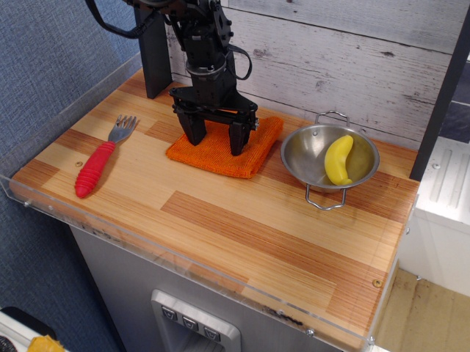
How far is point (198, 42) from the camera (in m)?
0.415
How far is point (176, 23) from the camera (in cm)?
41.4
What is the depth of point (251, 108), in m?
0.453
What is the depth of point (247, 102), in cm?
46.1
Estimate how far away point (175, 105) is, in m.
0.502
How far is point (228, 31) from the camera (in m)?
0.436
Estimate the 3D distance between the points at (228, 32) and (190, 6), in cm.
8.7
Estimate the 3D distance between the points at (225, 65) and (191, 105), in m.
0.068
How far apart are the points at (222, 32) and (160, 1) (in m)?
0.104
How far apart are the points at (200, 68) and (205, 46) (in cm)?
2.3
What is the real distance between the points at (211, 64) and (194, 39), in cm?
2.9
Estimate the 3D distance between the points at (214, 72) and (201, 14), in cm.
6.7
